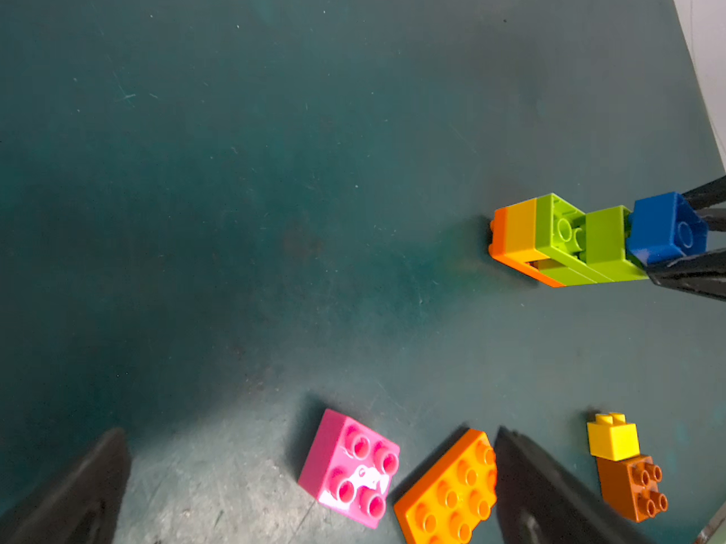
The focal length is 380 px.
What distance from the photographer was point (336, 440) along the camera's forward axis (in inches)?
6.25

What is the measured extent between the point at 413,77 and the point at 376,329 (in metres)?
0.148

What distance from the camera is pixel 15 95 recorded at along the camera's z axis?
0.118m

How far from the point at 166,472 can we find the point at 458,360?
15.3 centimetres

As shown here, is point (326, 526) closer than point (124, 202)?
No

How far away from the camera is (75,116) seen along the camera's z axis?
0.128 metres

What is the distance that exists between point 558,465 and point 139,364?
131 millimetres

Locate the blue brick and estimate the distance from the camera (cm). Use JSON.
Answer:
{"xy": [666, 227], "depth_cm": 20.1}

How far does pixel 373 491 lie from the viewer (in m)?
0.160

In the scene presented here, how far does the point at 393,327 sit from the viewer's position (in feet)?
0.660

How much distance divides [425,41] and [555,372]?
0.220 metres

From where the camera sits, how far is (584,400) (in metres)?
0.283

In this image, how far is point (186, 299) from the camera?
14.5cm

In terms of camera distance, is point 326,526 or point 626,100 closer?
point 326,526

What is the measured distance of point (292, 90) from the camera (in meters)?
0.183

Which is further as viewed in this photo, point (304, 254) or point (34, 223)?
point (304, 254)

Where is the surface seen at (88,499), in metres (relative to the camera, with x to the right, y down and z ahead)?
(-0.058, 0.045, 0.076)

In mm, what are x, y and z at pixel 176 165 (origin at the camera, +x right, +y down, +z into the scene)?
(-79, -42, 147)
